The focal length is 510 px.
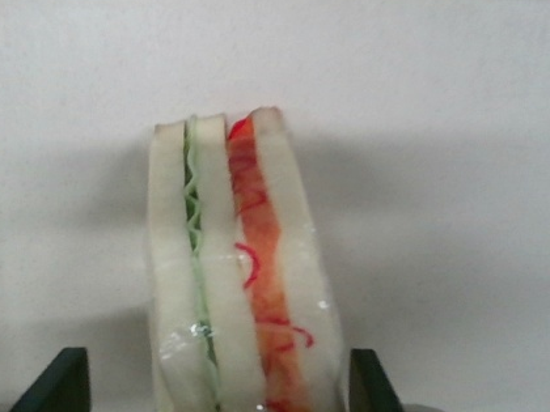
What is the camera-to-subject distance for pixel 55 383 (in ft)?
0.418

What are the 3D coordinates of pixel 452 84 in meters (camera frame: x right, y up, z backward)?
(0.069, 0.048, -0.200)

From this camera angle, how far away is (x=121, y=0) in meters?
0.174

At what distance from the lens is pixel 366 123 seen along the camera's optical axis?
198 millimetres

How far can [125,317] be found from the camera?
19.9 cm

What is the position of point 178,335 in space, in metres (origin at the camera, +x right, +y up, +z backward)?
(-0.026, -0.035, -0.136)

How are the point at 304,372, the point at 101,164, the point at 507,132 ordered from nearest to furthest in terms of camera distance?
1. the point at 304,372
2. the point at 101,164
3. the point at 507,132

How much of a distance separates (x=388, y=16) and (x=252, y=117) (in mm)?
64

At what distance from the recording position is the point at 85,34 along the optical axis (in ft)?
0.572

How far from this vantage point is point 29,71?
0.571ft

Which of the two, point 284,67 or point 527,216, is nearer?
point 284,67

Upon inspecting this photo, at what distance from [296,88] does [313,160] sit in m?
0.028

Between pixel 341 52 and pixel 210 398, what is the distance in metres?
0.129

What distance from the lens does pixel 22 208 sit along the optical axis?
0.184 metres

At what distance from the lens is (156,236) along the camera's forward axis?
15.5 centimetres

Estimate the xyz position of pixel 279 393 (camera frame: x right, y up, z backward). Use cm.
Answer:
(0.1, -4.9, -13.2)

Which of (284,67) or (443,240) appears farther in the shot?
(443,240)

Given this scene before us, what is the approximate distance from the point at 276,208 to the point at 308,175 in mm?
41

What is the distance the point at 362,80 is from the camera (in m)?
0.194

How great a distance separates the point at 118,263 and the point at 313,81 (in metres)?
0.102

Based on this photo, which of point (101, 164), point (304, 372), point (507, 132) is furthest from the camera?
point (507, 132)

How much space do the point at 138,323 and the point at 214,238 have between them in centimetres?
7.0

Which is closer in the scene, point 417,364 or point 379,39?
point 379,39
